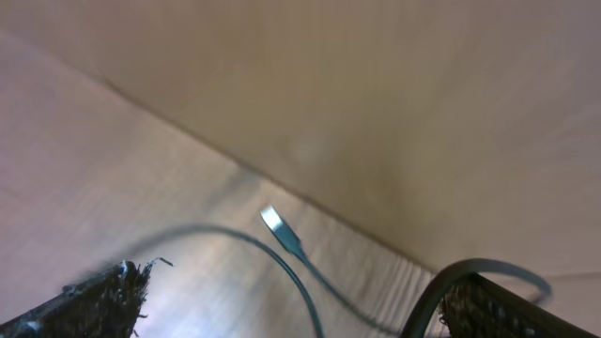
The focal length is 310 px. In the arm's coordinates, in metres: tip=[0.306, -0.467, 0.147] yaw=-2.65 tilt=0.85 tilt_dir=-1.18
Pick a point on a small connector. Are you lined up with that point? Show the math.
Small connector: at (283, 231)
Where the gripper would land if lowered vertically: (274, 293)
Offset right in the image ≈ 0.005 m
Offset up in the image ≈ 0.047 m
Image right, in the arm's axes = (cos(yaw), sin(yaw)) = (cos(-2.65), sin(-2.65)) = (-0.882, -0.472)
Image up, in the arm's axes = (-sin(yaw), cos(yaw)) = (0.472, -0.882)
Move = offset right × image right + offset up × image up = 0.005 × (-0.882, -0.472) + 0.047 × (0.472, -0.882) = (0.018, -0.044) m
Goal = tip + move = (0.306, -0.467) + (0.018, -0.044) = (0.324, -0.511) m
Distance to move = √(0.018² + (-0.044)²) = 0.048 m
Lined up (within 0.02 m)? 0.048 ≥ 0.02, so no
